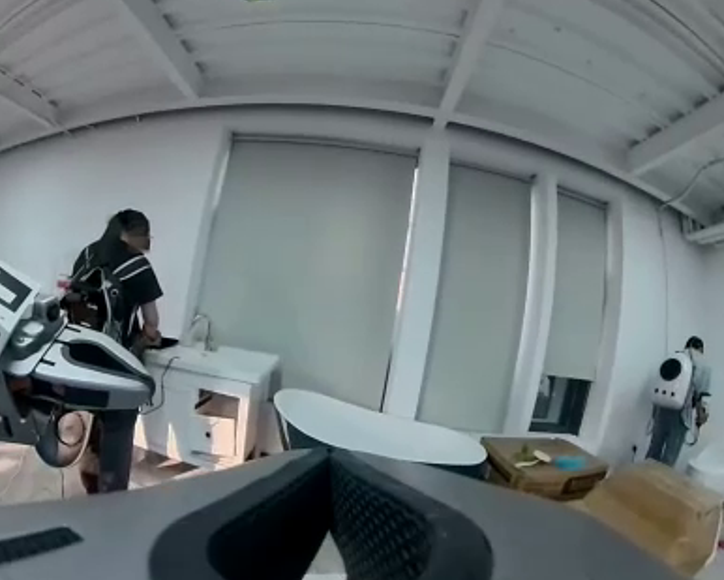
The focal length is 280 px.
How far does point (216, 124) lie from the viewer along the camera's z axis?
196.8 cm

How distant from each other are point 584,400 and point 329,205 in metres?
2.823

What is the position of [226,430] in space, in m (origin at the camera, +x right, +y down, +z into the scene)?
(-0.743, 0.774, 1.349)

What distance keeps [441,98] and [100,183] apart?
290.6 centimetres

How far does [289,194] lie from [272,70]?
0.955 metres

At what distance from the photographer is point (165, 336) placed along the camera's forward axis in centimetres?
180.7

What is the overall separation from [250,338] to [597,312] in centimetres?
296.4

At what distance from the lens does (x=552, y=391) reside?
2.345m

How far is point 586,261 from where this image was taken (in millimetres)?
2200

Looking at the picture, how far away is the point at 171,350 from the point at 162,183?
135.9cm

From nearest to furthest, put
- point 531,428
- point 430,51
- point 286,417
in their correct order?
point 286,417
point 430,51
point 531,428

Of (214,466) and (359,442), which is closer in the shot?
(214,466)

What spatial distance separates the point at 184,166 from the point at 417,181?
184.0cm

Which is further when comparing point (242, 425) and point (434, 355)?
point (434, 355)

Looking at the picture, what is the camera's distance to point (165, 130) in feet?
6.386

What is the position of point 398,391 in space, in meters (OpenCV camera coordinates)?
(0.261, 0.704, 1.902)

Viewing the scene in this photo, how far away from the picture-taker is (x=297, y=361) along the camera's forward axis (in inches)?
79.72

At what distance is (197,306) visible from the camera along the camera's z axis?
2007 mm

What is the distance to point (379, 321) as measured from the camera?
2.084 m

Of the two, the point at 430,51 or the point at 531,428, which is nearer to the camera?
the point at 430,51

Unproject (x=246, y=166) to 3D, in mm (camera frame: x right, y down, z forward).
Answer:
(-927, -1028, 2124)

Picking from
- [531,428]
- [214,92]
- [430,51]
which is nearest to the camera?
[430,51]

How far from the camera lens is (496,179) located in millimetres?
2211
